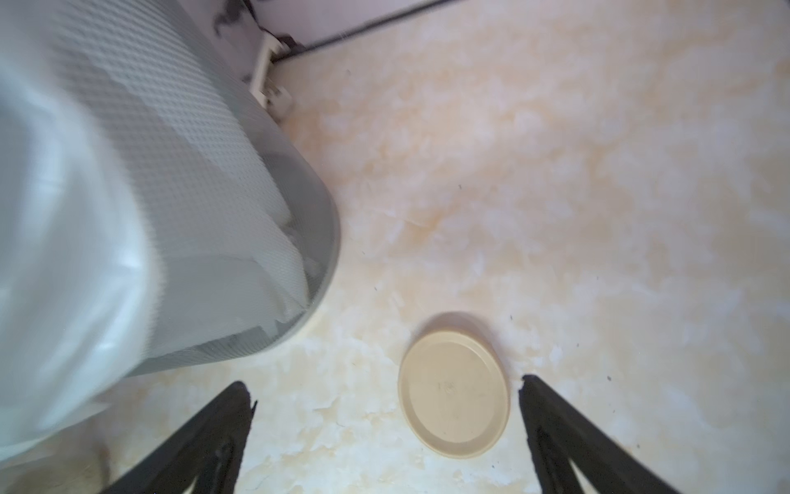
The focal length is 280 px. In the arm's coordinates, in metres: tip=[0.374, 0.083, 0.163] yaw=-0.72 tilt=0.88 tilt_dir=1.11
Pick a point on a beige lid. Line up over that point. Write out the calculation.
Beige lid: at (454, 397)
Where the gripper would land: (438, 374)
Offset right in the image: about 0.010 m
Offset up in the image: about -0.015 m
Image right, in the arm's axes = (cos(yaw), sin(yaw)) = (cos(-0.72), sin(-0.72)) = (0.752, -0.659)
Image up, in the arm's axes = (-sin(yaw), cos(yaw)) = (0.659, 0.752)
Move = offset right * image right + offset up * image up = 0.010 * (0.752, -0.659) + (-0.015) * (0.659, 0.752) = (-0.002, -0.018) m
Goal = tip + move = (0.374, 0.083) + (-0.002, -0.018) = (0.372, 0.065) m
Distance to move = sqrt((-0.002)^2 + (-0.018)^2) = 0.018 m
Already lined up (within 0.02 m)? 0.018 < 0.02, so yes
